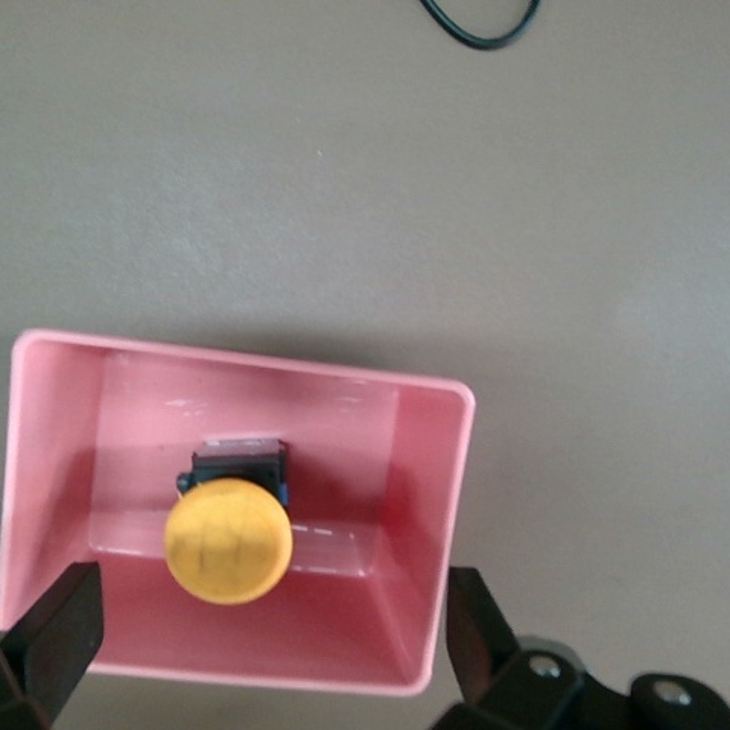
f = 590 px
is the yellow button on the left of the claw? Yes or no? Answer: Yes.
Measured against the pink bin at pixel (110, 414), does the yellow button sit left or right in the frame? Answer: right
vertically in the picture, does the pink bin at pixel (110, 414) go down or up to reach the yellow button? Answer: down
do the fingertips overshoot the yellow button when the gripper goes 0.03 m forward? Yes or no? Answer: Yes.
